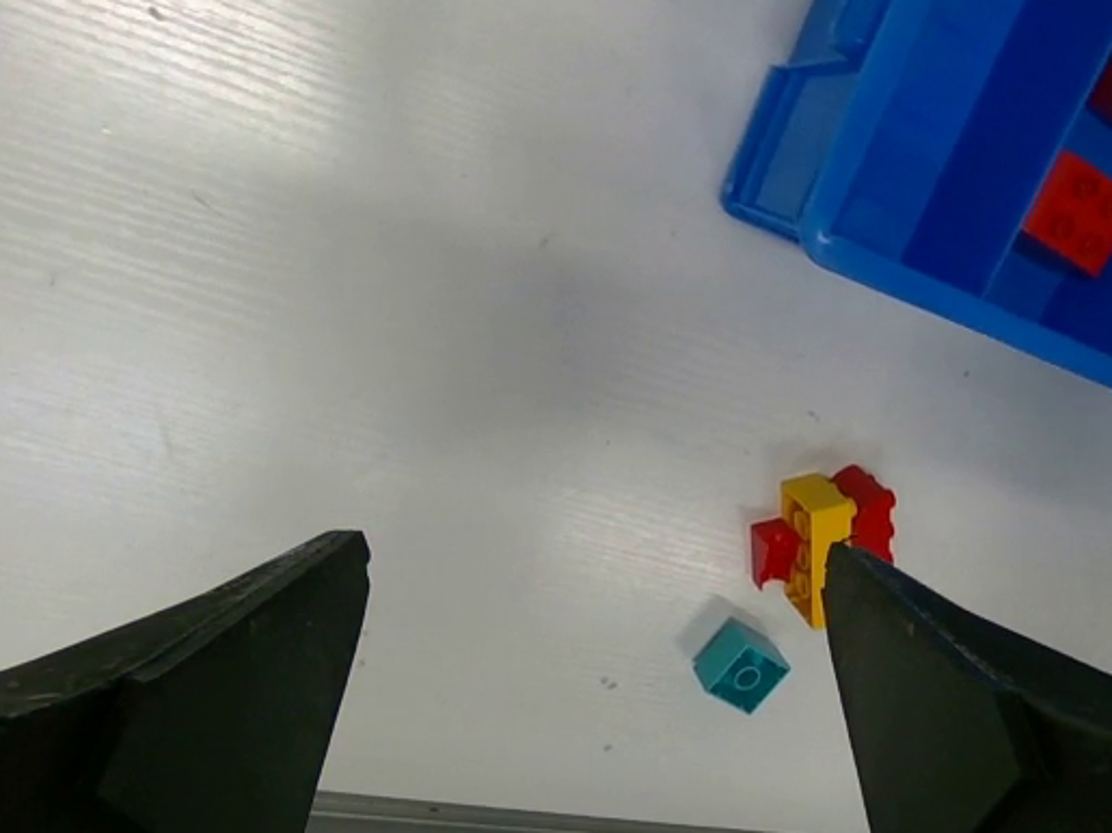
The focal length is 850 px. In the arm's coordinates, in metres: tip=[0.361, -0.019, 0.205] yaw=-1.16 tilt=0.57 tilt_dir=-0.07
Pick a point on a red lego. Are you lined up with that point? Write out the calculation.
Red lego: pixel (1082, 212)
Spot straight below the gripper: (469, 321)
Error right in the picture: about 0.230 m
Error up in the picture: about 0.039 m
Picture right, in the arm's axes = (cos(yaw), sin(yaw)) = (cos(-1.16), sin(-1.16)) = (0.399, -0.917)
Picture up, in the arm's axes = (-sin(yaw), cos(yaw)) = (0.917, 0.399)
Move = error right * picture right + error up * picture up = 0.230 * (0.399, -0.917) + 0.039 * (0.917, 0.399) = (0.128, -0.195) m
Target = tip + move = (0.361, -0.019) + (0.128, -0.195) = (0.489, -0.214) m
Length of the move = sqrt(0.128^2 + (-0.195)^2) = 0.233 m
Lined up (within 0.02 m)? 0.233 >= 0.02, so no
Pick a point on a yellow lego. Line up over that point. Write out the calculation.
Yellow lego: pixel (819, 510)
Spot straight below the gripper: (469, 321)
Error right in the picture: about 0.141 m
Error up in the picture: about -0.085 m
Picture right, in the arm's axes = (cos(yaw), sin(yaw)) = (cos(-1.16), sin(-1.16)) = (0.399, -0.917)
Picture up, in the arm's axes = (-sin(yaw), cos(yaw)) = (0.917, 0.399)
Move = error right * picture right + error up * picture up = 0.141 * (0.399, -0.917) + (-0.085) * (0.917, 0.399) = (-0.022, -0.163) m
Target = tip + move = (0.361, -0.019) + (-0.022, -0.163) = (0.339, -0.182) m
Length of the move = sqrt((-0.022)^2 + (-0.163)^2) = 0.164 m
Lined up to begin with (within 0.02 m)? 0.164 >= 0.02, so no
